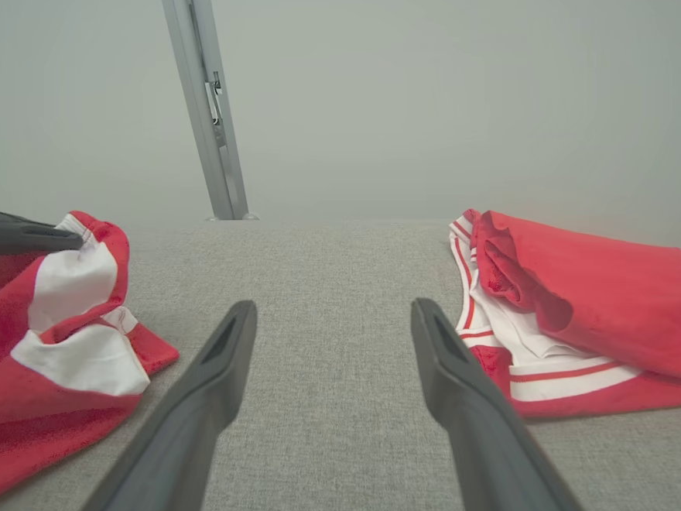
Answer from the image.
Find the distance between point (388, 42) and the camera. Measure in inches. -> 24 inches
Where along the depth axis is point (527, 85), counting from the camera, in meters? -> 0.62 meters
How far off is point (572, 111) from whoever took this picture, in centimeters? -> 63 centimeters
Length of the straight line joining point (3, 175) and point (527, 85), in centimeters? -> 100 centimeters
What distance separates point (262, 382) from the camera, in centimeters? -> 22 centimeters
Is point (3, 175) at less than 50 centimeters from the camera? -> no
